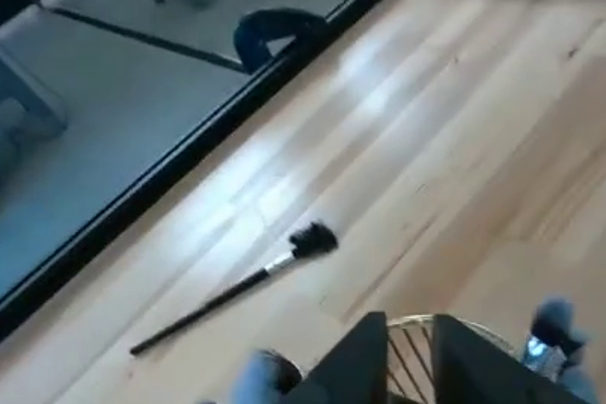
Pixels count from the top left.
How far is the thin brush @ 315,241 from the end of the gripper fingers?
0.21 meters, roughly.

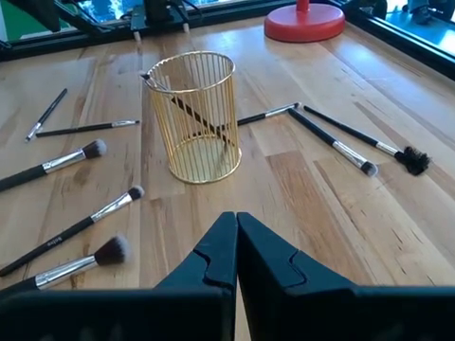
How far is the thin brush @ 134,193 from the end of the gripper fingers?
0.21 meters, roughly.

